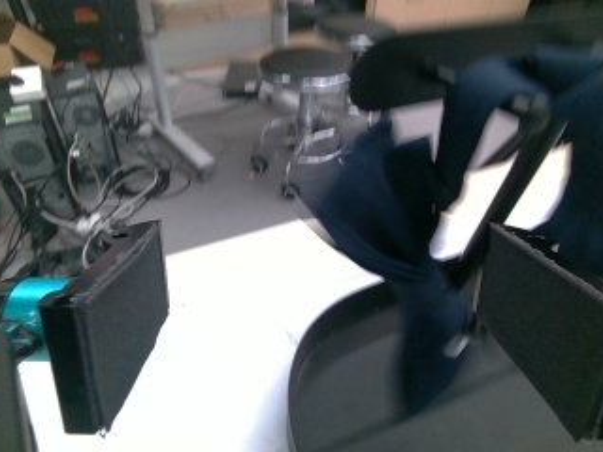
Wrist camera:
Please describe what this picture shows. A gripper's two dark fingers frame a white surface on which a dark blue cloth hangs from a black structure above a round dark base, with stools, cables and computer equipment in the background.
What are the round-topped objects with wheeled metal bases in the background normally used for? Sitting on
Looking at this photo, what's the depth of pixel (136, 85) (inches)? 86.2
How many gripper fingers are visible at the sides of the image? Two gripper fingers
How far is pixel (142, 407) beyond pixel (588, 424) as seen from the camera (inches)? 6.2
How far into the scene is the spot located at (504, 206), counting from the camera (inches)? 9.1
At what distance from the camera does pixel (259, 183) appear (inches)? 59.6
